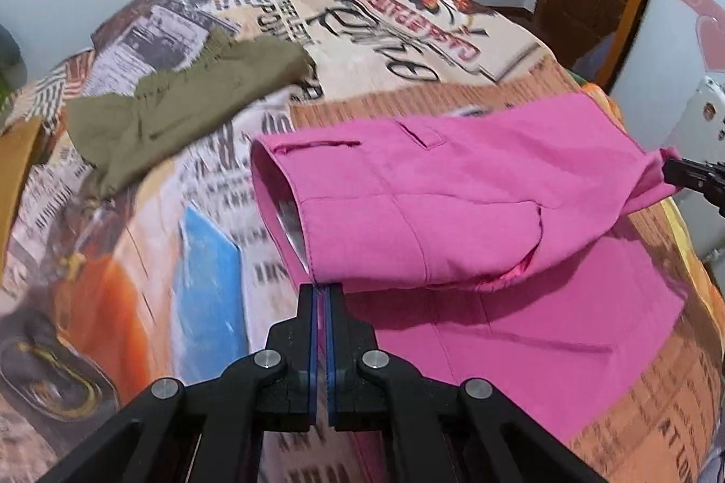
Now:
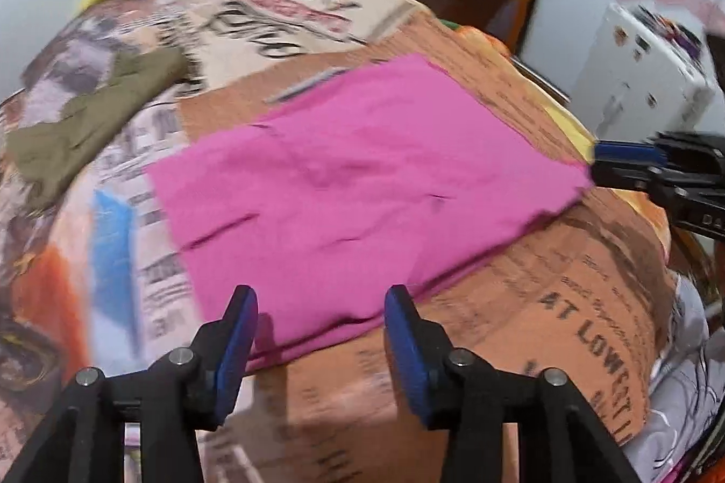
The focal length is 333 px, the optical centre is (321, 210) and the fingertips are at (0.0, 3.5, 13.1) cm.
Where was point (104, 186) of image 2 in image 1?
[194, 203]
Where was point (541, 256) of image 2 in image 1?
[662, 379]
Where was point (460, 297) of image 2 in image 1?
[606, 423]
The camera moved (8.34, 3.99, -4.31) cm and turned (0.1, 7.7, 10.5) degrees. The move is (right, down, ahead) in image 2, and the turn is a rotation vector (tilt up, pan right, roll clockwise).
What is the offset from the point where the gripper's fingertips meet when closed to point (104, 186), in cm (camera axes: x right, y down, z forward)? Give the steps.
Match in image 1: (194, 203)
Lens distortion: too large to triangulate
Depth ≈ 27.4 cm
Right of the camera ≈ -21.3 cm
Down from the camera ≈ -2.3 cm
Offset = (right, down, depth) − fingertips = (-21.3, -2.3, 27.4) − (0.0, 3.5, 13.1) = (-21.3, -5.8, 14.3) cm
Between the fingers? no
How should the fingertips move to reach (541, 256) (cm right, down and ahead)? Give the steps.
Match in image 1: (662, 379)
Lens distortion: too large to triangulate
Depth ≈ 17.3 cm
Right of the camera ≈ 13.8 cm
Down from the camera ≈ 2.9 cm
Offset = (right, down, depth) − fingertips = (13.8, 2.9, 17.3) − (0.0, 3.5, 13.1) = (13.8, -0.6, 4.2) cm
Between the fingers? no
